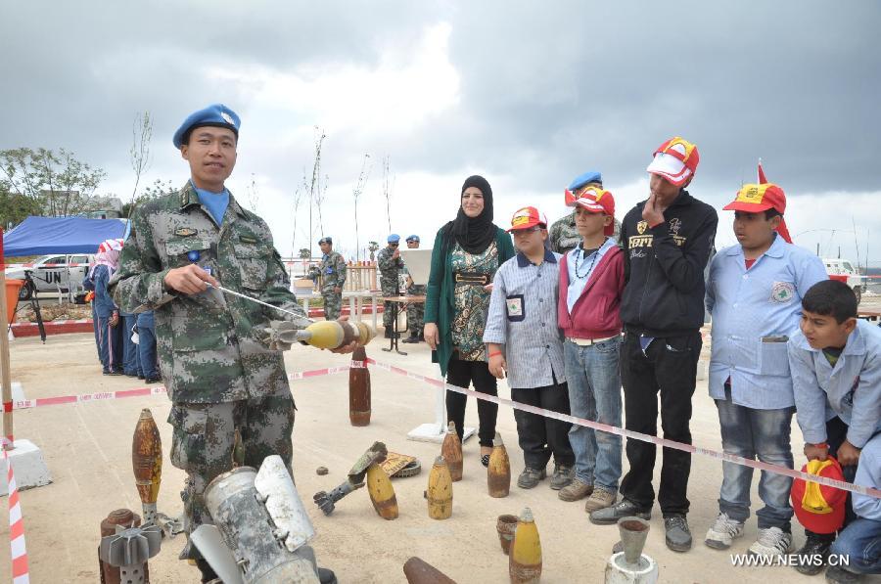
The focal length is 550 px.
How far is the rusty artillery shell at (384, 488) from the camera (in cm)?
347.7
